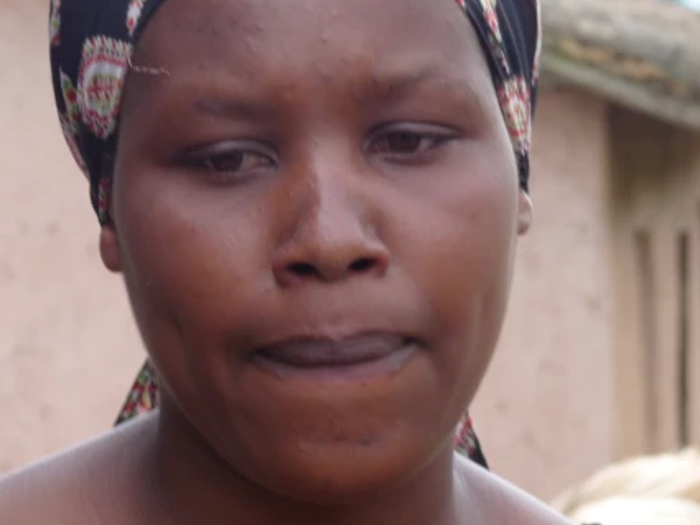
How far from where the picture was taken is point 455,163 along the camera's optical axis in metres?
1.57

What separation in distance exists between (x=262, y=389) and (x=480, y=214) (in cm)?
26

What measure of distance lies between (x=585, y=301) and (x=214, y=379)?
4.76m

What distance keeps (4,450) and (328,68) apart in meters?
5.19

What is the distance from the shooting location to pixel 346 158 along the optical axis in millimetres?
1503

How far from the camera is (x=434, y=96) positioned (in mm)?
1543

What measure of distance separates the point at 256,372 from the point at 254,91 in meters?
0.25

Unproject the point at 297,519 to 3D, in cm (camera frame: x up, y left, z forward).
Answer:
(-25, 5, 167)

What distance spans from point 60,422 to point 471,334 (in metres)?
5.09

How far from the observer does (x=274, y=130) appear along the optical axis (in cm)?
151

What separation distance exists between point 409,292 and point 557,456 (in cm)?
481

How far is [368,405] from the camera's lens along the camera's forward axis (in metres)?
1.49

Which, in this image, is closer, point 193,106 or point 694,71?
point 193,106

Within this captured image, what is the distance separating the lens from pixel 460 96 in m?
1.57

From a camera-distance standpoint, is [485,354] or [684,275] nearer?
[485,354]

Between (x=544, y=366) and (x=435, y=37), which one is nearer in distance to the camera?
(x=435, y=37)

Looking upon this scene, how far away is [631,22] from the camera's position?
19.7ft

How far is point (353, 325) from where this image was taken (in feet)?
4.83

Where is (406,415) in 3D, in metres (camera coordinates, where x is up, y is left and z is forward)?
(-0.14, -0.05, 1.51)

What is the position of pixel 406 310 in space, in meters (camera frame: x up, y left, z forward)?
(-0.04, -0.05, 1.50)

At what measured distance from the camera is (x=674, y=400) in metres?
6.42
